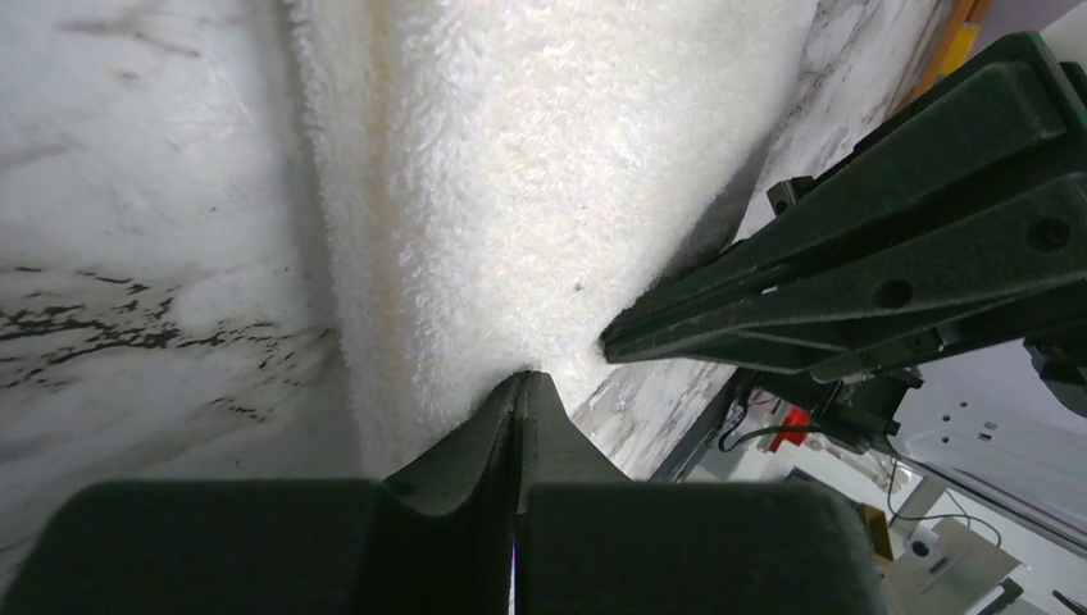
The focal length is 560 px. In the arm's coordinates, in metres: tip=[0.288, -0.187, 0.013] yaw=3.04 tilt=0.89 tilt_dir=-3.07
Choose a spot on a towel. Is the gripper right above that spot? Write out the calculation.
Towel: pixel (537, 128)
Where the gripper would land: (505, 373)
Offset right in the picture ≈ 0.004 m
Offset up in the picture ≈ 0.070 m
Picture right, in the arm's axes = (cos(yaw), sin(yaw)) = (cos(3.04), sin(3.04)) = (-0.995, 0.101)
Picture up, in the arm's axes = (-sin(yaw), cos(yaw)) = (-0.101, -0.995)
Move = offset right · picture right + offset up · picture up = 0.004 · (-0.995, 0.101) + 0.070 · (-0.101, -0.995) = (-0.011, -0.069) m
New position = tip + move = (0.288, -0.187) + (-0.011, -0.069) = (0.277, -0.256) m
Length of the move = √((-0.011)² + (-0.069)²) = 0.070 m
Lined up (within 0.02 m)? 0.070 ≥ 0.02, so no
